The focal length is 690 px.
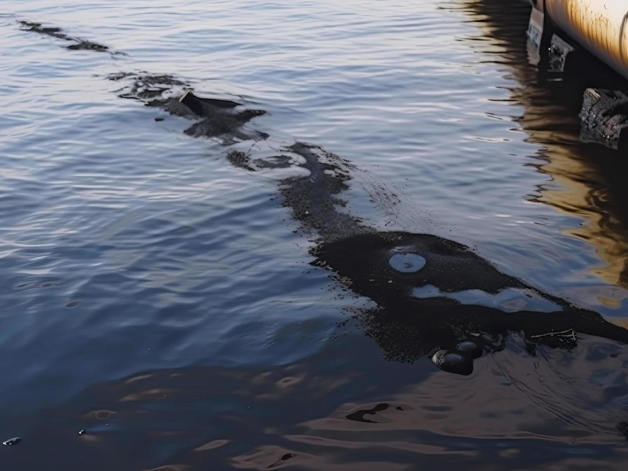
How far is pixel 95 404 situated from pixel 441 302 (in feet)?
7.17

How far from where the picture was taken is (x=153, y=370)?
405cm

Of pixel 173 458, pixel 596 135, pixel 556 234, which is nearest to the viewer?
pixel 173 458

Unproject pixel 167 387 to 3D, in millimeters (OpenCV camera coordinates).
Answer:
(-828, 859, 3889)

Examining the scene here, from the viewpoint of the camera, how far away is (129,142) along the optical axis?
8.25 meters

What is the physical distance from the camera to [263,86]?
10219mm

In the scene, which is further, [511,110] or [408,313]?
[511,110]

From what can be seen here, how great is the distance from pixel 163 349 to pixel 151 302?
1.98ft

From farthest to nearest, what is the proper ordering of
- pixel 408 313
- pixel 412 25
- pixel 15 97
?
pixel 412 25, pixel 15 97, pixel 408 313

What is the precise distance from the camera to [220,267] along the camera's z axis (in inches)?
204

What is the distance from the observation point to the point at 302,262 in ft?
17.0

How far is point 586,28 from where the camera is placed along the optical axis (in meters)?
8.47

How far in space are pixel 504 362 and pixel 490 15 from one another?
1319 cm

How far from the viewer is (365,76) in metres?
10.6

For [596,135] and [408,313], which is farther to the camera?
[596,135]

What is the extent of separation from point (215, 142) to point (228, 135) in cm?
26

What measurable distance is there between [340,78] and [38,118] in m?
4.43

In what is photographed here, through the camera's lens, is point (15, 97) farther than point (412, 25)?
No

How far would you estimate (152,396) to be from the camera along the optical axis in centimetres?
383

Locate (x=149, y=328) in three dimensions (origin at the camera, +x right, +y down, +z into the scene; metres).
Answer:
(-1.07, 0.61, 4.47)

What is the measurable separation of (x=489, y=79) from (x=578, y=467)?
8017 millimetres

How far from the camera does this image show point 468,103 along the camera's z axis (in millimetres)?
9098

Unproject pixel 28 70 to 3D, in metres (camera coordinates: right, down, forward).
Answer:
(-5.02, -2.90, 12.13)
